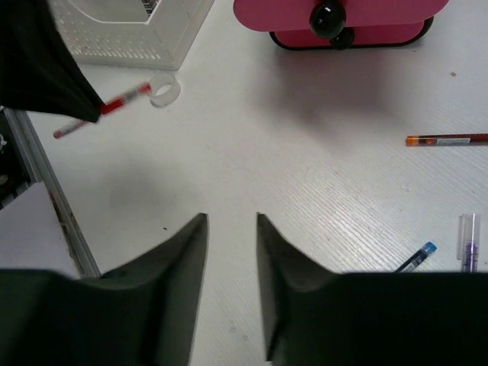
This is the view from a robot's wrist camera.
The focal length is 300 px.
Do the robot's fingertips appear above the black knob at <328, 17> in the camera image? No.
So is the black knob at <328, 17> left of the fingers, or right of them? Right.
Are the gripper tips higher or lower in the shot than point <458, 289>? Higher.
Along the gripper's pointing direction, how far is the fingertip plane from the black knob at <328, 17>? 18.3 centimetres.
